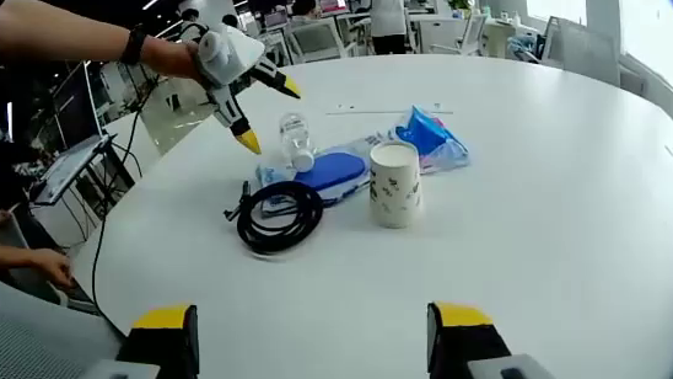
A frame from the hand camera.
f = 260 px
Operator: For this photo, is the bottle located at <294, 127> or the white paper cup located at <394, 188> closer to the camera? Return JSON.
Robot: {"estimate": "white paper cup"}
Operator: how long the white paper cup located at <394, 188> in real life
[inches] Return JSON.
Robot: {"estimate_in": 3.8}
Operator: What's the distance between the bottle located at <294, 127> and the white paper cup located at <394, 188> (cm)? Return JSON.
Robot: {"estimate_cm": 22.6}
